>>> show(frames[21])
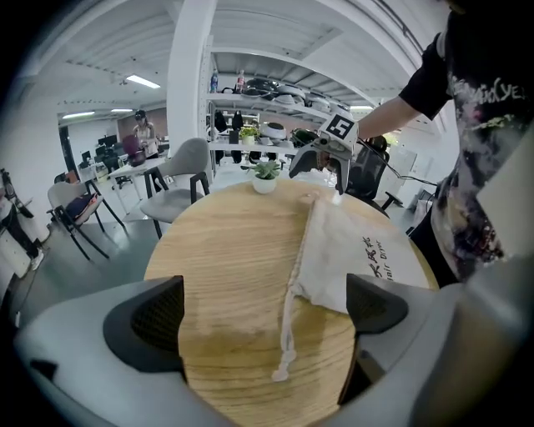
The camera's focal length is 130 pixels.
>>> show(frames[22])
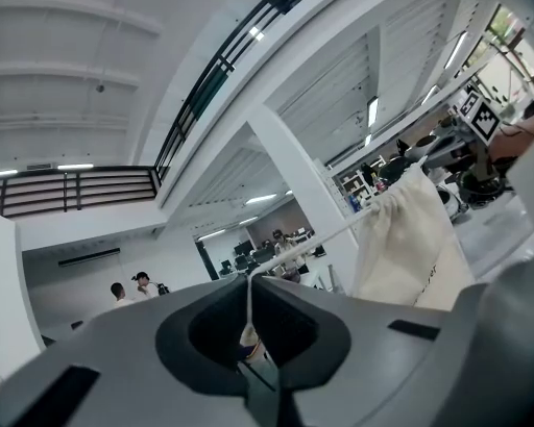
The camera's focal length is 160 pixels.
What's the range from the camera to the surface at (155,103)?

Roughly 94.0 in.

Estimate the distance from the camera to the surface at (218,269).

Roughly 237.7 in.

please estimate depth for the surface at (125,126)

Roughly 122.6 in.

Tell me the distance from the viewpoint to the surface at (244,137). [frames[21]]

Roughly 40.7 in.

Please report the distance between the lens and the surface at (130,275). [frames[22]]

Roughly 97.8 in.

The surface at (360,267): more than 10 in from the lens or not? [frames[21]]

No.

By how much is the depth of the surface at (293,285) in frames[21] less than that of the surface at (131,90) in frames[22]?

89.6 in.

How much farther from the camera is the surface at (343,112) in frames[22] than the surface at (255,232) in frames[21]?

84.9 in.

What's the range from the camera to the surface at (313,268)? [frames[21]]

Roughly 6.0 in.

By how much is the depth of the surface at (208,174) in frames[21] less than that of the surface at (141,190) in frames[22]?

64.8 in.

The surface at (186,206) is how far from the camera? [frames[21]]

Roughly 27.2 in.

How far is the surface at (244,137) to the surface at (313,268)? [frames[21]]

Roughly 47.9 in.

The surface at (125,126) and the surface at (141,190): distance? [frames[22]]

Roughly 114.7 in.

